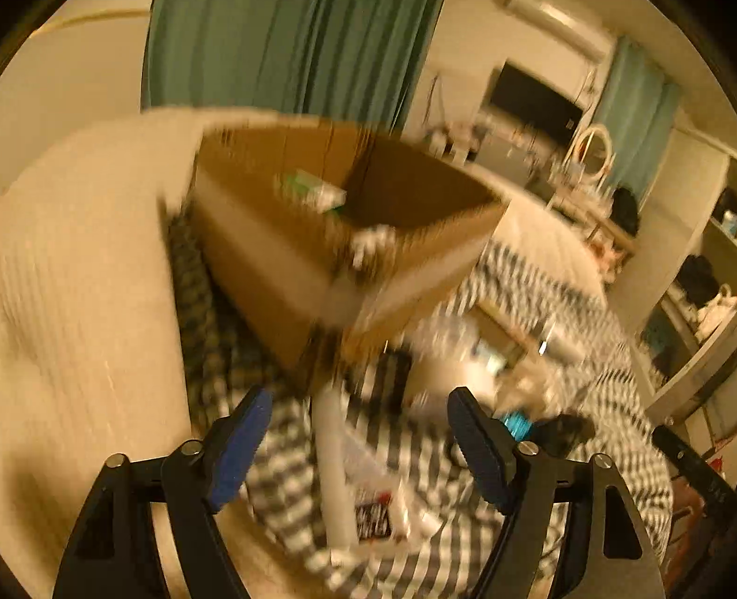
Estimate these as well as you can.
* **3D distance between the spot at 367,547 and the spot at 246,452:** 5.6 inches.
* **3D distance between the spot at 211,293 and the spot at 482,273:** 14.9 inches.
* **3D distance between the spot at 478,501 and the spot at 299,487:** 5.8 inches.
* **farther target (the spot at 478,501, the spot at 482,273):** The spot at 482,273.
* **closer: the spot at 299,487 or the spot at 246,452:** The spot at 246,452.
* **measured depth of the spot at 211,293:** 8.8 inches.
